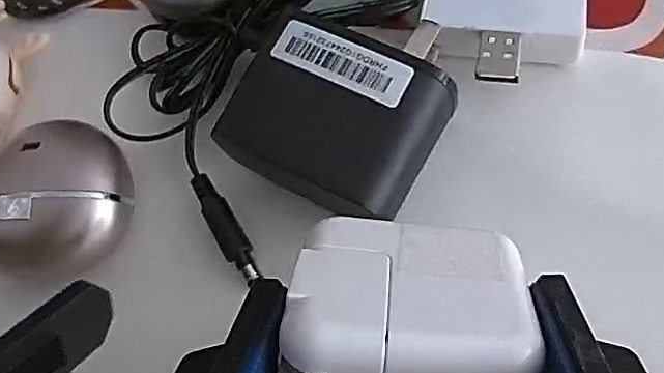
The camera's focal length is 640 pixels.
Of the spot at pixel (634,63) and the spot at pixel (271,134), the spot at pixel (634,63) is lower.
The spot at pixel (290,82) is 1.3 inches above the tabletop.
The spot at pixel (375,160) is 1.0 inches above the tabletop.
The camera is 6.5 inches above the tabletop.
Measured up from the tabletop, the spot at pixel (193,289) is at 0.0 inches.
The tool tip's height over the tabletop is 1.4 inches.
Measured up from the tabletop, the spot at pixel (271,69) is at 1.3 inches.
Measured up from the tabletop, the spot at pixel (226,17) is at 0.9 inches.
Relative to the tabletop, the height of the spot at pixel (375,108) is 1.1 inches.
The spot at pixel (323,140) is 1.1 inches above the tabletop.
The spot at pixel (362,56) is 1.2 inches above the tabletop.
